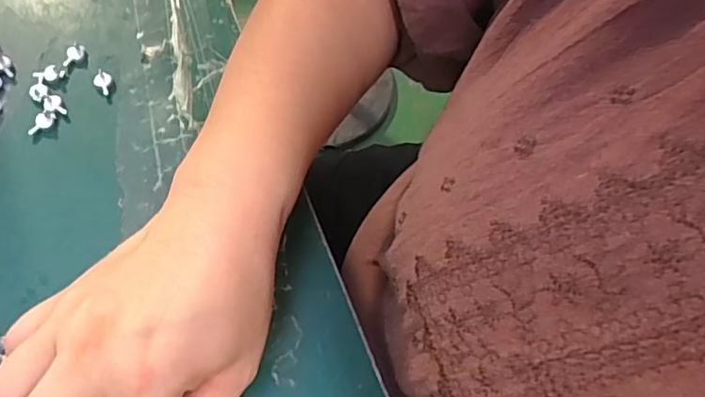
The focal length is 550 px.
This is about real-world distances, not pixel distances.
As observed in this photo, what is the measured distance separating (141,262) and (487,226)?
131 mm

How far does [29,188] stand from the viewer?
0.283 m

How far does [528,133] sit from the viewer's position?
0.212 m

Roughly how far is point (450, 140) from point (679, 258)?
0.302 feet

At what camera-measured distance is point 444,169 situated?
0.235m

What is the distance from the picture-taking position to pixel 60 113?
302mm

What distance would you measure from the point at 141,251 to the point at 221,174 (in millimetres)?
44

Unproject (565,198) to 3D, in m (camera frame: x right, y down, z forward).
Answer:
(0.071, 0.000, 0.201)

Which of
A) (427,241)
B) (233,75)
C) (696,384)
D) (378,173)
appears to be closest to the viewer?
(696,384)

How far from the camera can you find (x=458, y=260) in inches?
8.75

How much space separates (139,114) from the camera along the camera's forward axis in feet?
1.027

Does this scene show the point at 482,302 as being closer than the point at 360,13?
Yes

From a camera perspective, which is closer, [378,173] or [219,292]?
[219,292]

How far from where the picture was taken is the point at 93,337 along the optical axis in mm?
185

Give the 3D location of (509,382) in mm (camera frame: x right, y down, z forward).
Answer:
(54, 65, 211)

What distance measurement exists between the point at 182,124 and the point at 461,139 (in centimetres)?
16.3

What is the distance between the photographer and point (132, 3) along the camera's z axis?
0.351 metres

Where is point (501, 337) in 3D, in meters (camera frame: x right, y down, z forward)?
(0.052, 0.050, 0.212)

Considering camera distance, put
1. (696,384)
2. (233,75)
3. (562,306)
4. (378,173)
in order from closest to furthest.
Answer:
(696,384) < (562,306) < (233,75) < (378,173)

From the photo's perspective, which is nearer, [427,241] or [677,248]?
[677,248]

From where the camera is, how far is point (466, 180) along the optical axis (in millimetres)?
224

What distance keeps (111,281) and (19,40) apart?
0.216 meters

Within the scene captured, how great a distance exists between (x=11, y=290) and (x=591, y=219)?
25.7cm
